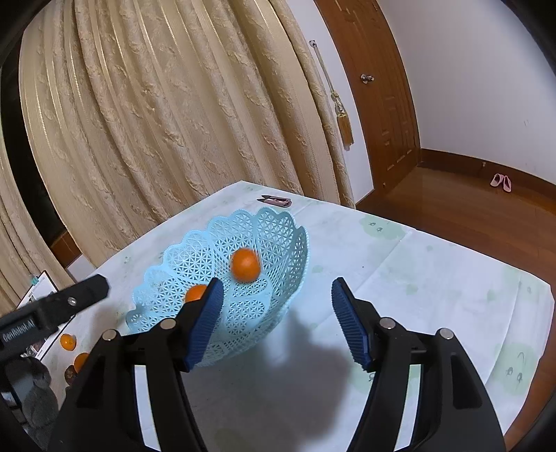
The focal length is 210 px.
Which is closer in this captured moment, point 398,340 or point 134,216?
point 398,340

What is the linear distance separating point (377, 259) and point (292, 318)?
4.15 inches

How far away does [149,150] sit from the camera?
2.123 feet

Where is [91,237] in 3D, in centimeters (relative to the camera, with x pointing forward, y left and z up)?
(56.4, 67.0, -3.5)

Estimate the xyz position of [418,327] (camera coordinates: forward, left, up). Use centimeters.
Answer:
(12.8, -11.2, -7.8)

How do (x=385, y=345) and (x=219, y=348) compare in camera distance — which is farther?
(x=219, y=348)

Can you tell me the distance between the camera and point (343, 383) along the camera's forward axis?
0.12 meters

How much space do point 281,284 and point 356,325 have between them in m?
0.14

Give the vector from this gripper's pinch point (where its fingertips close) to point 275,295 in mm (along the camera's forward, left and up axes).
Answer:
(81, 2, -32)

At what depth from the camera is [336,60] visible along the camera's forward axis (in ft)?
3.16

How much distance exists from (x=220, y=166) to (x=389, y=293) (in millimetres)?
782

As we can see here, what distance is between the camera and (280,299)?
19.6 centimetres

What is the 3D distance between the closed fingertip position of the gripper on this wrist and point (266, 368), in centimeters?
8.2

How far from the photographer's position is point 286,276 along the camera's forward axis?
0.692 ft

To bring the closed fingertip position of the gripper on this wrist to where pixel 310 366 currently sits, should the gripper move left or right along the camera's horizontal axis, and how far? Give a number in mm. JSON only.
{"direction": "right", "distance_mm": 26}

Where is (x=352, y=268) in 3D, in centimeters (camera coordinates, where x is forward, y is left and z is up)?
(20.7, -7.9, -4.2)

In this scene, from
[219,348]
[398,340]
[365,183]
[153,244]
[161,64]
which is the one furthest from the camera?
[365,183]

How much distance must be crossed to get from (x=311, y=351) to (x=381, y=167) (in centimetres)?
162.1

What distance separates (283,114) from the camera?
2.643 ft

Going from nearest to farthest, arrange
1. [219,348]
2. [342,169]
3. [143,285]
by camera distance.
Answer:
[219,348] < [143,285] < [342,169]

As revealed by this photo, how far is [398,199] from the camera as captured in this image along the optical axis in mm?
1527

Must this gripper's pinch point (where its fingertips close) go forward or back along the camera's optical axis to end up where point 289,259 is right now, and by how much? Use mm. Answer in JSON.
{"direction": "forward", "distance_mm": 92}

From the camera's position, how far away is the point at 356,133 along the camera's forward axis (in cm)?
120.5

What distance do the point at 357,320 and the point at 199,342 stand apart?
6.6 cm

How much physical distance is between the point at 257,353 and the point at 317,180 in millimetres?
854

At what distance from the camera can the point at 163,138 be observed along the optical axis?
0.61 meters

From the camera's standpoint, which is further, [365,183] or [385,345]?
[365,183]
